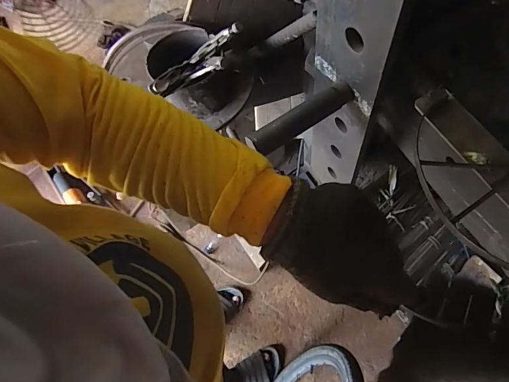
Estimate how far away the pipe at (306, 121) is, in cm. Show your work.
Edges: (254, 148), (350, 86)
Real size: about 15.3 cm
Apparent size = sqrt((350 - 254)^2 + (148 - 86)^2) = 114 px
Focal length: about 370 px
Depth = focal length * real size / apparent size = 370 * 15.3 / 114 = 49.7 cm
